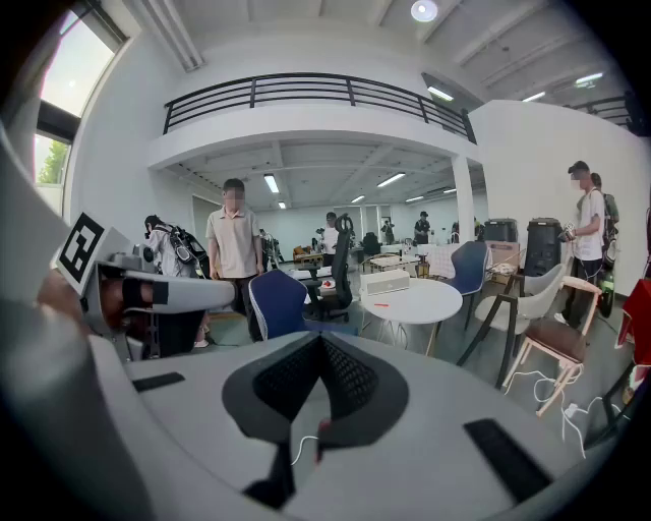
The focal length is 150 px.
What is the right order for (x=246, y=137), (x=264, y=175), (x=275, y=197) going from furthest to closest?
(x=275, y=197) → (x=264, y=175) → (x=246, y=137)

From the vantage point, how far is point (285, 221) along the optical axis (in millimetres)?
4808

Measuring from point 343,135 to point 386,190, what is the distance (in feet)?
11.54

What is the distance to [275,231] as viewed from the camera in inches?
189.12

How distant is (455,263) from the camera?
4.216ft

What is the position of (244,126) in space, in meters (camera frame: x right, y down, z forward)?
(-1.026, -1.678, 1.459)

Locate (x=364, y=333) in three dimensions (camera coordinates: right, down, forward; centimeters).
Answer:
(40.2, 76.5, 144.0)

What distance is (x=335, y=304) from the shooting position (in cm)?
122.7

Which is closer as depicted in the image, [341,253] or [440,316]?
[440,316]

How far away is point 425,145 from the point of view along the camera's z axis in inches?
75.66

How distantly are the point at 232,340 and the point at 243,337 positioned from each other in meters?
0.14

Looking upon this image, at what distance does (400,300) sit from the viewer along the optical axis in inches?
25.97

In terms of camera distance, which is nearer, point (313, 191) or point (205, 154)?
point (205, 154)

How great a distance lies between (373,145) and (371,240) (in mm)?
2831

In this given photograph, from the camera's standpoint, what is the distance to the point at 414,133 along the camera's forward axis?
1.84 metres

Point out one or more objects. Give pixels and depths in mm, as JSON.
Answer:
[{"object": "white box", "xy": [383, 283], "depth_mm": 756}, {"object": "blue chair", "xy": [275, 301], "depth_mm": 766}, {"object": "round table", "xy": [431, 303], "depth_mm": 572}]

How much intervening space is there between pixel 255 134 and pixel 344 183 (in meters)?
3.47

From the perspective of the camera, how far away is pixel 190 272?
1.31 metres
